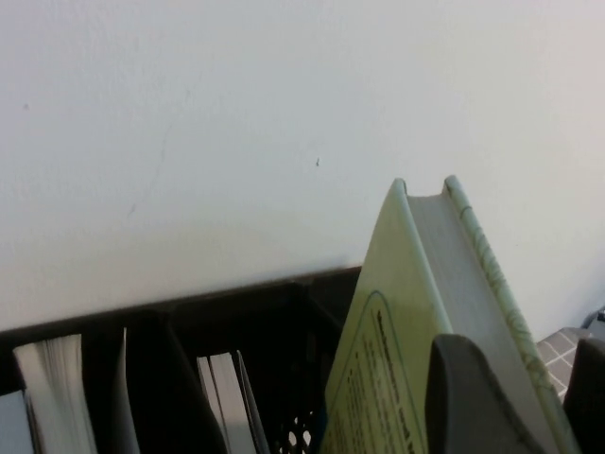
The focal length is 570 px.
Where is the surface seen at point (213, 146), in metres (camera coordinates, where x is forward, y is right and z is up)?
(0.288, -0.043, 0.045)

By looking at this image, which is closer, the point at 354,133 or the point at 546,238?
the point at 354,133

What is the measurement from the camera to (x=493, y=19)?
13.70 inches

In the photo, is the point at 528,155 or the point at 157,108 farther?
the point at 528,155

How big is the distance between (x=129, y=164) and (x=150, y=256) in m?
0.054

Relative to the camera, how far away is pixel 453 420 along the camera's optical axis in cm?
7.8

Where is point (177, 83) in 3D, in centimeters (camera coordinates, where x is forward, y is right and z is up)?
(26.1, -5.6, 6.9)

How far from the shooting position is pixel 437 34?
1.085 feet

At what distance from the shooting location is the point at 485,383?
0.089 meters

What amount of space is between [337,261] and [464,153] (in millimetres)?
118

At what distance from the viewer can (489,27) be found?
34.9cm

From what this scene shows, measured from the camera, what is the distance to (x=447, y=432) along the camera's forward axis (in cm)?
7.5

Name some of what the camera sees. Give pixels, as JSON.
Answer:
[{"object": "book stand", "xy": [285, 306]}]

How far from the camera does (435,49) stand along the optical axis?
33.6cm

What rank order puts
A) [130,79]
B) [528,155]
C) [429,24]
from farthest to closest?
[528,155] > [429,24] > [130,79]

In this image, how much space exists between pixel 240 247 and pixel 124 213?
3.08 inches

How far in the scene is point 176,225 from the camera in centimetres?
29.6

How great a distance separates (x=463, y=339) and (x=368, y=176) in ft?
0.861
